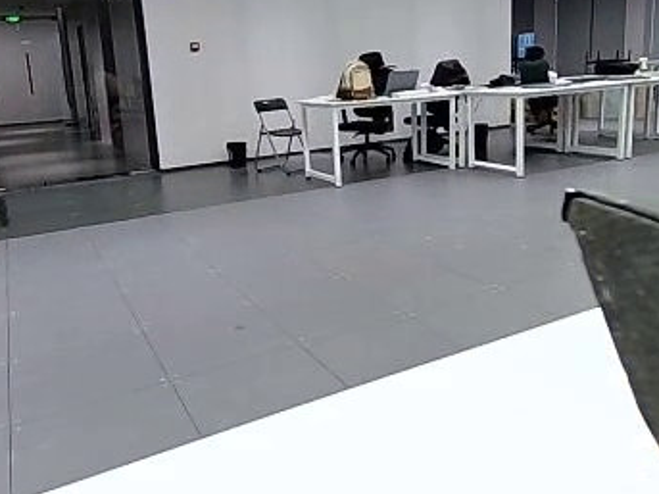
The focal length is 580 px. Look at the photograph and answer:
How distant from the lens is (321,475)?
0.461 metres

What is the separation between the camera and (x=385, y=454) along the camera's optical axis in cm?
48.1

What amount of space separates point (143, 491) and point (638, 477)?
1.203 ft

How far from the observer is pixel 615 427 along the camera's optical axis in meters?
0.510

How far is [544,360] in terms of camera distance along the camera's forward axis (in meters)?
0.614

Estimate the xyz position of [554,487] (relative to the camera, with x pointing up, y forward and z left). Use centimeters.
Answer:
(-17.2, 44.4, -16.2)

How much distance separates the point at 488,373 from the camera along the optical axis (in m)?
0.593

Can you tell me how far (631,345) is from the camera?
96 millimetres

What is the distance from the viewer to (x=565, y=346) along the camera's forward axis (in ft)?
2.095

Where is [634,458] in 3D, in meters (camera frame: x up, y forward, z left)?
(-0.161, 0.473, -0.235)

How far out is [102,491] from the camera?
0.451 m

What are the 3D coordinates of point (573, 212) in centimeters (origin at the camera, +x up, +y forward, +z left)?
(0.7, 10.7, -4.5)

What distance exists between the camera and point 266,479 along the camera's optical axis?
1.500 feet
